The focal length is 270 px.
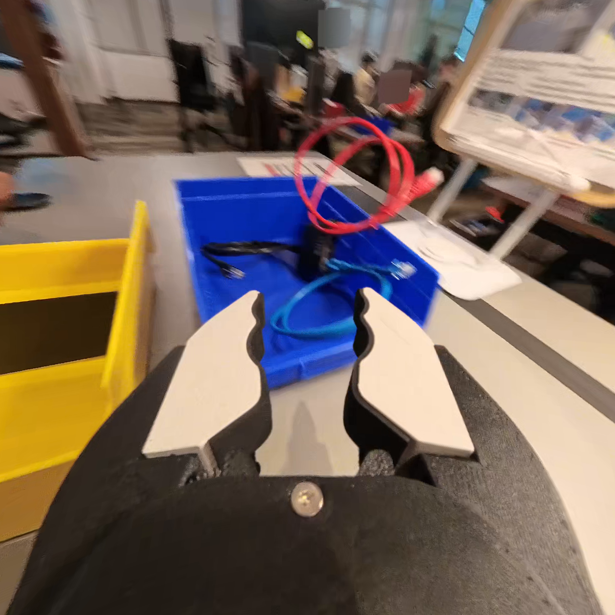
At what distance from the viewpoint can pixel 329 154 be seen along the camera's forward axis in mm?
3042

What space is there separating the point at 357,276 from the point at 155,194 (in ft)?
1.517

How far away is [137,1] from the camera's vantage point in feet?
14.497

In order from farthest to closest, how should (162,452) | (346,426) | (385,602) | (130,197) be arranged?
(130,197)
(346,426)
(162,452)
(385,602)

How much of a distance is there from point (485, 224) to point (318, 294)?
211.4 centimetres

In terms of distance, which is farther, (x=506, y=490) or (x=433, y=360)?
(x=433, y=360)

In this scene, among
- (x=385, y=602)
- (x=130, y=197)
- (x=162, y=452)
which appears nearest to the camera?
(x=385, y=602)

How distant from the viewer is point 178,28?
494.1 centimetres

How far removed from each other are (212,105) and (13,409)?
460.2 centimetres

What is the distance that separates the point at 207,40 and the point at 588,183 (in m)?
7.078

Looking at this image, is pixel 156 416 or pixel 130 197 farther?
pixel 130 197

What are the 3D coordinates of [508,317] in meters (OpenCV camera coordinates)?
(0.287, 0.014, 0.378)

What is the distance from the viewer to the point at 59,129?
7.377 ft

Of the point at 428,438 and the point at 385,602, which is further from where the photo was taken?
the point at 428,438

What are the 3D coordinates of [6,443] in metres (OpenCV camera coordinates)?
(-0.225, 0.102, 0.208)

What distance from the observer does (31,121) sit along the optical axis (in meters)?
0.551

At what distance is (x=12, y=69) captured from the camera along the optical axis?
2549 mm

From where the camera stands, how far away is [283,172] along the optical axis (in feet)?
2.409

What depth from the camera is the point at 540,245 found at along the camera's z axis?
99.68 inches

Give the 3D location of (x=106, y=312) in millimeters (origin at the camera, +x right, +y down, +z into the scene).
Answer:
(-210, 5, 292)

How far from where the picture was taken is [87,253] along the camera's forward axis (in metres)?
0.324

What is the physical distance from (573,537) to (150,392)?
0.097 metres

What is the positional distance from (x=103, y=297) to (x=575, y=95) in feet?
2.035
